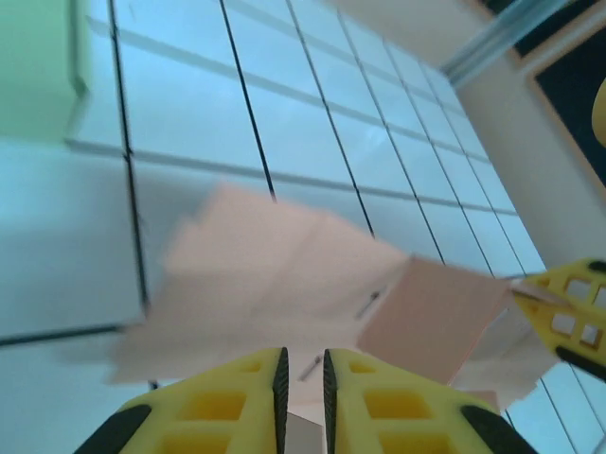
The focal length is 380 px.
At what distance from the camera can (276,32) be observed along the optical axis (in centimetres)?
38.7

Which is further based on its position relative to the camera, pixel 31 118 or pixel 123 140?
pixel 123 140

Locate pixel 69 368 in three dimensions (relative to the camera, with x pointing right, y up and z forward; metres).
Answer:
(-0.097, -0.058, 0.155)

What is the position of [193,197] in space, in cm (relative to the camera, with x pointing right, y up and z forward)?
(-6.7, 2.0, 23.3)

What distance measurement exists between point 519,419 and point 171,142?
378mm

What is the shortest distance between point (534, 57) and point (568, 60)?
0.054m

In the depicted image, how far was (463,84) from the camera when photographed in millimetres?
738

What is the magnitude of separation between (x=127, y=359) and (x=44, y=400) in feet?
0.108

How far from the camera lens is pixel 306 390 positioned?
0.656 ft

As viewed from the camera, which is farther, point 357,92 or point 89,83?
point 357,92

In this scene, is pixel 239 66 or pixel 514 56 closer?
pixel 239 66

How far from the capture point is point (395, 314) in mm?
174

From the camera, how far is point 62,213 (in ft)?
0.595

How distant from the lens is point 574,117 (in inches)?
23.69

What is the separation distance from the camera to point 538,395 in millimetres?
379

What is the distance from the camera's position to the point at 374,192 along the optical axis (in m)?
0.363

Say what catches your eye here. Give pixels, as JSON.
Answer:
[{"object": "blurred paper", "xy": [285, 266]}]

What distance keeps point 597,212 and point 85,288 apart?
2.243 ft
